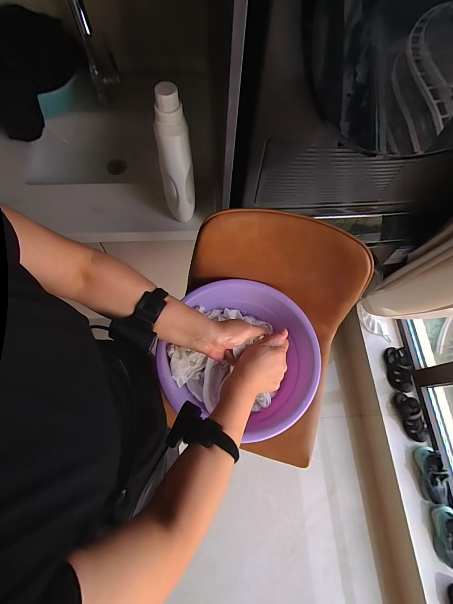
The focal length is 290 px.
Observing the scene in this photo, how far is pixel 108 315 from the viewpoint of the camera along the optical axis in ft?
1.429

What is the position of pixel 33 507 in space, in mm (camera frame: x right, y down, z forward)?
(-138, 146, 190)

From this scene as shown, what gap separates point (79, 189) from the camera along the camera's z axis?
79.0 centimetres

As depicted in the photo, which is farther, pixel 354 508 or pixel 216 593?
pixel 354 508

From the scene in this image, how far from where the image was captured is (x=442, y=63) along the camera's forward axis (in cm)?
109.7

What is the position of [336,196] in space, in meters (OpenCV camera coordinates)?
(0.266, -0.254, 0.726)

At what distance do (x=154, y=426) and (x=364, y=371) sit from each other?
3.931ft

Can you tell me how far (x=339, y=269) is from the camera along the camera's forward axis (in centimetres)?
52.3

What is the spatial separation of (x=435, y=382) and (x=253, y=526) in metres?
0.950

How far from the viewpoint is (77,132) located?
956 millimetres

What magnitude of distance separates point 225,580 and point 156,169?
1.583 metres

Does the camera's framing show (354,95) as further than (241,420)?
Yes

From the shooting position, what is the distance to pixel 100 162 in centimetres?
102.2

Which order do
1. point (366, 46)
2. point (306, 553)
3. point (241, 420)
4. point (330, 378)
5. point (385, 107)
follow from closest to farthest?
1. point (241, 420)
2. point (366, 46)
3. point (385, 107)
4. point (306, 553)
5. point (330, 378)

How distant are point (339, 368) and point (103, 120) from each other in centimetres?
142.2

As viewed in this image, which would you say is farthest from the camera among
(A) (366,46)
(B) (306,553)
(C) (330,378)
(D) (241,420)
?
(C) (330,378)

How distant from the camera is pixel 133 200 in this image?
78.3cm

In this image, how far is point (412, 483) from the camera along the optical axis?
1158mm

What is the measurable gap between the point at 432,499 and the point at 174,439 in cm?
122.4

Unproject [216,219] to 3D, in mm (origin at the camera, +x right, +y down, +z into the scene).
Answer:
(-19, -141, 504)

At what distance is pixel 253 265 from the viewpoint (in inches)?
23.31

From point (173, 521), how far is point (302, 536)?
3.919 feet

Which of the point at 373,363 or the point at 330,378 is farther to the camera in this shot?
the point at 330,378
